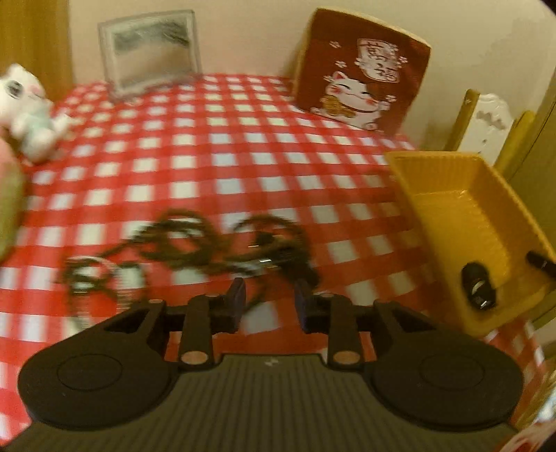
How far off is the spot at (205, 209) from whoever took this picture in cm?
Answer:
The depth is 28.5 cm.
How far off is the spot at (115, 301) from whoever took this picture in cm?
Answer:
The depth is 19.5 cm.
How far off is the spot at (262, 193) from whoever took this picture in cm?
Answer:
The depth is 31.5 cm.
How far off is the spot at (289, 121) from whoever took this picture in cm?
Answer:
The depth is 44.6 cm.
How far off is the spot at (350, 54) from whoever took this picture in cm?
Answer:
The depth is 38.6 cm.
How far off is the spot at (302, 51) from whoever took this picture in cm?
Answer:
The depth is 41.1 cm.
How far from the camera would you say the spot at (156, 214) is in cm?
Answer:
Depth: 26.8 cm.
